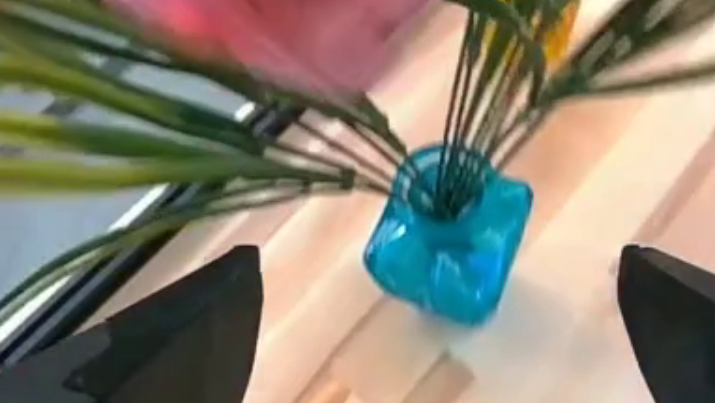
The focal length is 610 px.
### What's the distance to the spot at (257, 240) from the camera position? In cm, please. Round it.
41 centimeters.

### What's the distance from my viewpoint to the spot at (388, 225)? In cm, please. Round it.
28 centimeters.

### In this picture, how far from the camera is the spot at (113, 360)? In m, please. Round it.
0.07 meters.

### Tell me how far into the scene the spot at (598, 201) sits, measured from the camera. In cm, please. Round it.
37 centimeters.

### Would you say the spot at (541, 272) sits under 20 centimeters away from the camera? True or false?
False.

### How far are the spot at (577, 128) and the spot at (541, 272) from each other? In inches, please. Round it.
4 inches.

